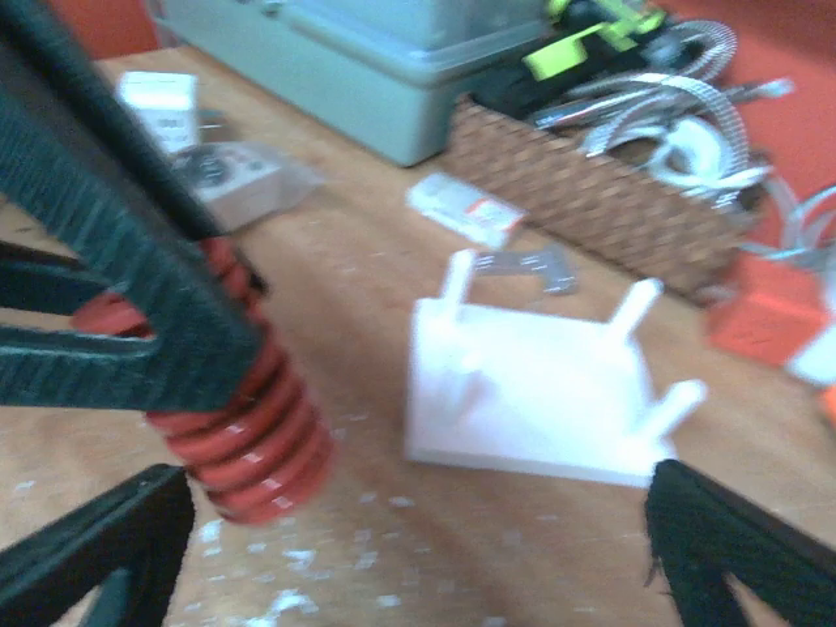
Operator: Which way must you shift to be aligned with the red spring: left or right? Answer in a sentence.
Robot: Pretty sure it's left.
